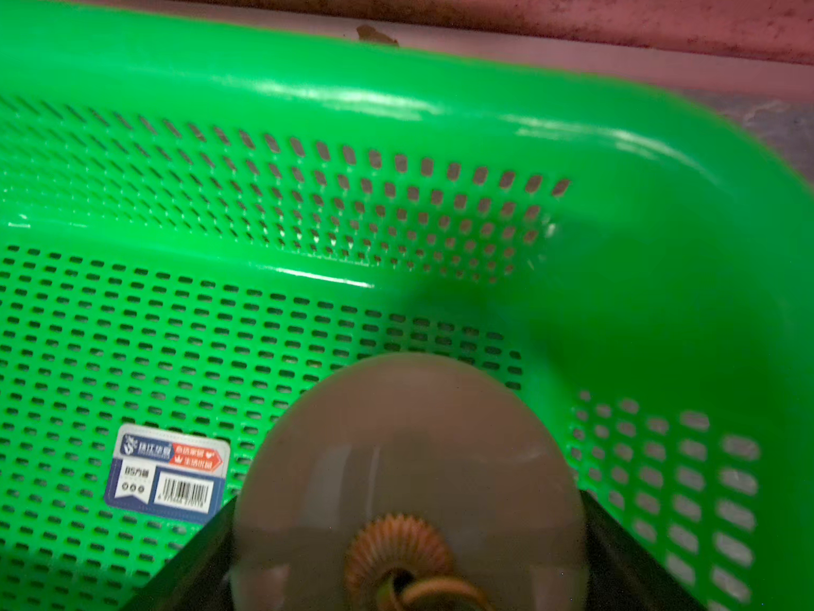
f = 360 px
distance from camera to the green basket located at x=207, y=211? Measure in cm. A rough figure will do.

~14 centimeters

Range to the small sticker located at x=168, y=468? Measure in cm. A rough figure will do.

~17 centimeters

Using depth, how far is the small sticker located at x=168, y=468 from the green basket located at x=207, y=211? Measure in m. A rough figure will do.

~0.11 meters

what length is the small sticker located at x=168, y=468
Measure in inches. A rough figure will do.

~2 inches

